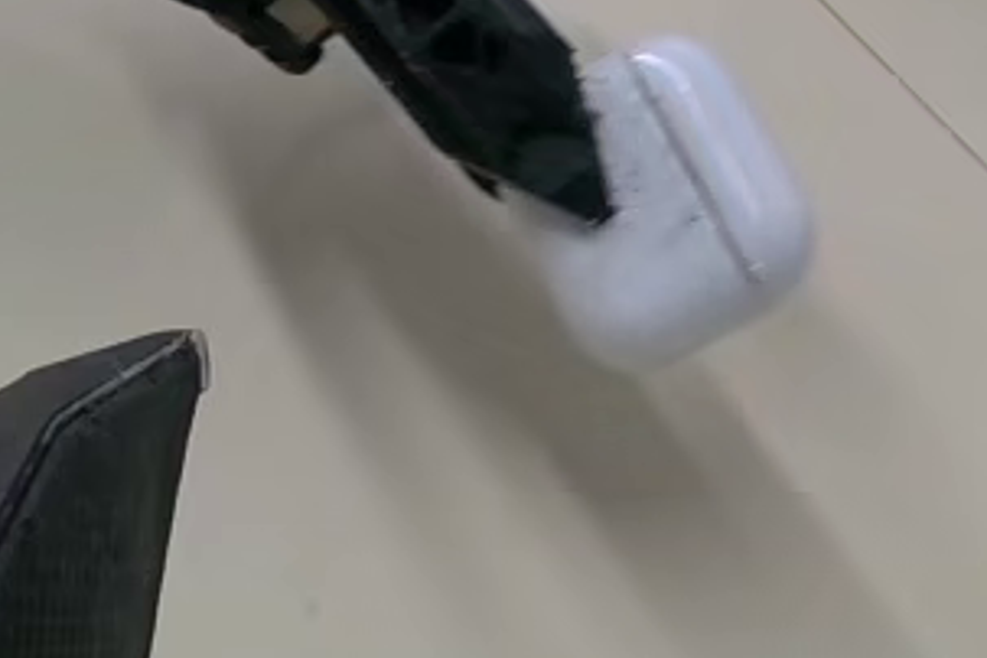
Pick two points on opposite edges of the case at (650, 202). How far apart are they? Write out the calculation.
True size ≈ 4.7 cm
Edges: (584, 96), (731, 331)
Apparent size = √((731 - 584)² + (331 - 96)²) = 277 px
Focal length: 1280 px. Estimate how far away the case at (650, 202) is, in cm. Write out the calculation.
Distance from the camera = focal length · true size / apparent size = 1280 · 4.7 / 277 = 21.7 cm
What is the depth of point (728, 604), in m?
0.242
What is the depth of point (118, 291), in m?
0.280
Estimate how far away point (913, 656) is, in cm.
24.0
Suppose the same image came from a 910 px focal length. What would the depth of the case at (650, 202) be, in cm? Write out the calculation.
Distance from the camera = focal length · true size / apparent size = 910 · 4.7 / 277 = 15.4 cm
